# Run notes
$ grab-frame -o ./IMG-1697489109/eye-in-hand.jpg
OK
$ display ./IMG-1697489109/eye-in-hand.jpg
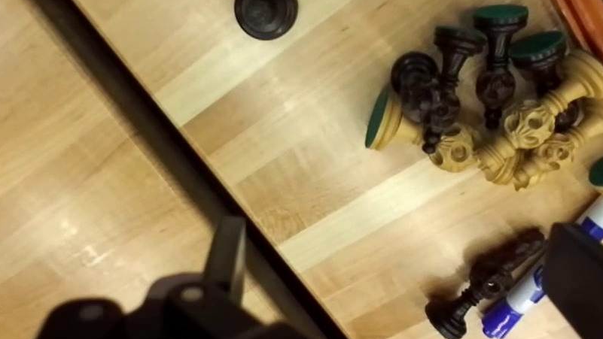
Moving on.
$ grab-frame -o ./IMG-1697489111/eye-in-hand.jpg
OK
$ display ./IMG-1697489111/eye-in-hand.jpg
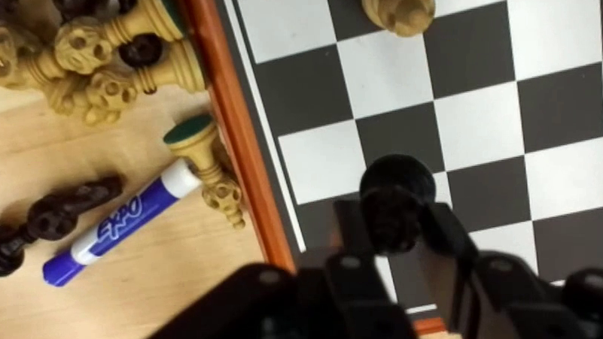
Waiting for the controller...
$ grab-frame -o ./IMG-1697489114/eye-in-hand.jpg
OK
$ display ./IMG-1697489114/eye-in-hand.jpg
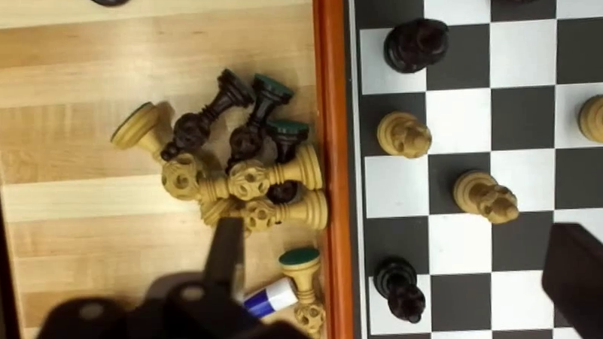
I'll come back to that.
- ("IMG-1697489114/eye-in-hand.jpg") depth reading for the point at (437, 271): 35.8 cm.
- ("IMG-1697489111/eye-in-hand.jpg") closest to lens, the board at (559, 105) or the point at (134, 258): The board at (559, 105).
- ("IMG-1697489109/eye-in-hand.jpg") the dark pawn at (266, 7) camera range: 31.3 cm.
